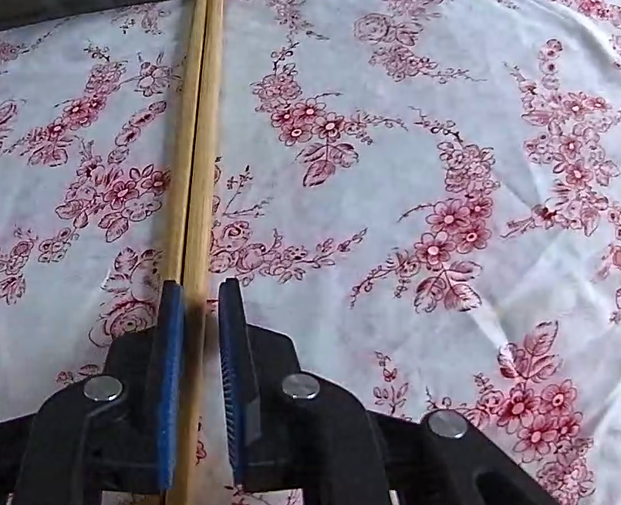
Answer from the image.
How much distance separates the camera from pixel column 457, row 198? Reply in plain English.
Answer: Roughly 14.6 centimetres from the viewpoint.
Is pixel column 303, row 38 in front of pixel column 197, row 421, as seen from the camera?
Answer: Nope
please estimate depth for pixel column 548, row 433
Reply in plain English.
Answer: It's 11.4 centimetres away.
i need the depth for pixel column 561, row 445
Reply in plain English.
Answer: Somewhere near 11.2 centimetres.
